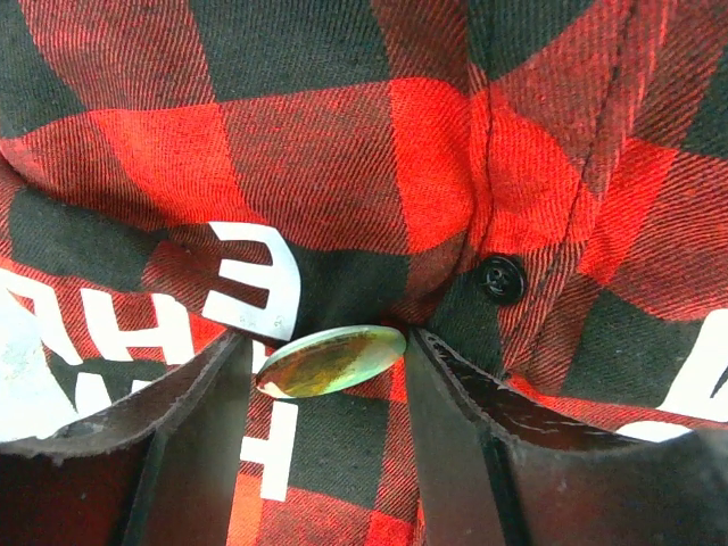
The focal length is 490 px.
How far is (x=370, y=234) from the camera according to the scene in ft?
0.403

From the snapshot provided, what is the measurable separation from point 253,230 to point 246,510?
99 millimetres

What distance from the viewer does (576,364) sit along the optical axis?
0.401 feet

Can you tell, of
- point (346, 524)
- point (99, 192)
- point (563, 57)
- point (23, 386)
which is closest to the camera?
point (563, 57)

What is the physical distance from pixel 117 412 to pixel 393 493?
0.334 feet

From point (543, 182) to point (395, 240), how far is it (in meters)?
0.036

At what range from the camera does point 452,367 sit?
0.107m

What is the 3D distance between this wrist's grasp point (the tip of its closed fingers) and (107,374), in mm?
74

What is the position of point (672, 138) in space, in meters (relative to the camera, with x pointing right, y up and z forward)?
(0.055, 0.024, 0.090)

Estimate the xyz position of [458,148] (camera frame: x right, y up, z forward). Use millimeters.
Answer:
(20, 26, 106)

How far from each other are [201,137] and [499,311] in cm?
8.3

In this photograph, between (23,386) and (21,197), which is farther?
(23,386)

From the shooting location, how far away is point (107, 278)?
13.2 cm

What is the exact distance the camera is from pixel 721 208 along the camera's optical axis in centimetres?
9.4

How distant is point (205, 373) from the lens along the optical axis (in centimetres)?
10.0

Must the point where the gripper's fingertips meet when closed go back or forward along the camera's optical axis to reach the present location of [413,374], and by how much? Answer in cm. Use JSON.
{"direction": "back", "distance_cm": 2.1}

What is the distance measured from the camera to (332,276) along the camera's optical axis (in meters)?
0.134

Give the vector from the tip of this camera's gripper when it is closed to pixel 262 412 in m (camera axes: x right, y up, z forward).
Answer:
(-0.021, -0.025, 0.006)

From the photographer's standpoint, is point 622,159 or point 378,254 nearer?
point 622,159

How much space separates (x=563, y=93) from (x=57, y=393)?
0.667ft

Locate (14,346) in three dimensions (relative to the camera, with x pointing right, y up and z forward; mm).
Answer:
(-141, -30, 188)

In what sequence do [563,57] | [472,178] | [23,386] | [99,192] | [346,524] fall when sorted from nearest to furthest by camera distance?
[563,57]
[472,178]
[99,192]
[346,524]
[23,386]

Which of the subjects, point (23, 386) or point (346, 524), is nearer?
point (346, 524)

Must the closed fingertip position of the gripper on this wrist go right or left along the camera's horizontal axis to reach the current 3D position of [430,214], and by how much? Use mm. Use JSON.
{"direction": "right", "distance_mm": 27}

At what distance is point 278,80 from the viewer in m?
0.103

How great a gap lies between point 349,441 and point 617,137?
11.3cm

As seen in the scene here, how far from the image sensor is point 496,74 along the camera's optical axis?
9.1 cm
